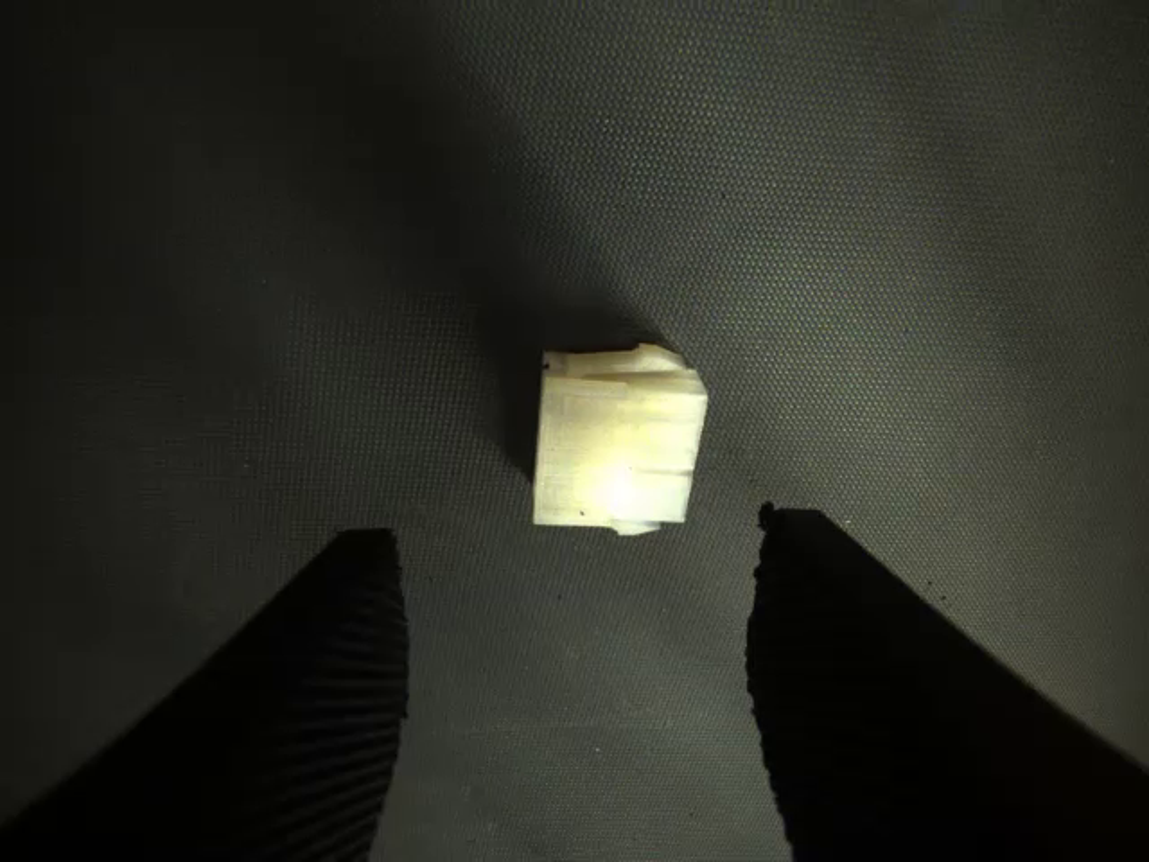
Input: the terminal, width
[centimeters] Return JSON.
Output: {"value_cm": 2.4}
Input: What distance is the terminal from the camera at (centimeters)? Return JSON.
Output: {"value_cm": 15.7}
